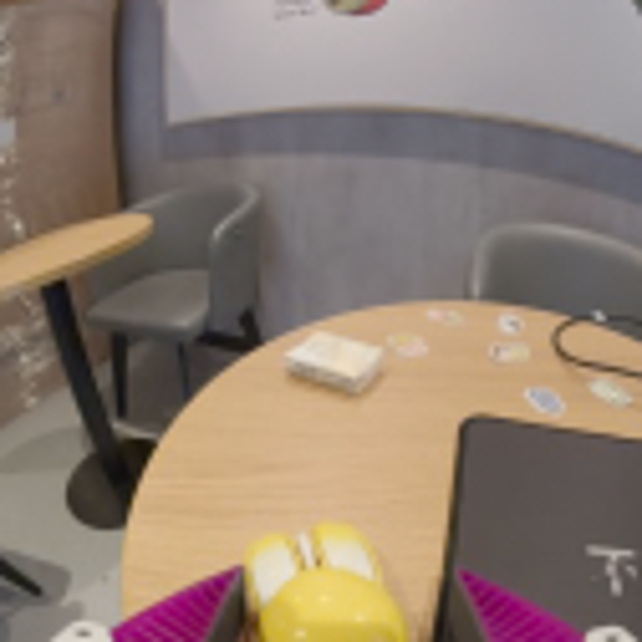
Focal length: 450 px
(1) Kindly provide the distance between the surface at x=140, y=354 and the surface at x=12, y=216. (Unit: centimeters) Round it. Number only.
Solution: 96
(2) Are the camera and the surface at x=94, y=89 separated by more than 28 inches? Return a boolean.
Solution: true
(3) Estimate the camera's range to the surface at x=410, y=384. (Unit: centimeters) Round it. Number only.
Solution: 35
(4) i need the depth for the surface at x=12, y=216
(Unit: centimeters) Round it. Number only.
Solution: 142
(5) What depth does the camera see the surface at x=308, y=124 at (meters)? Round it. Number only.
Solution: 1.41
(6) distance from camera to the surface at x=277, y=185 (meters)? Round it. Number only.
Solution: 1.56
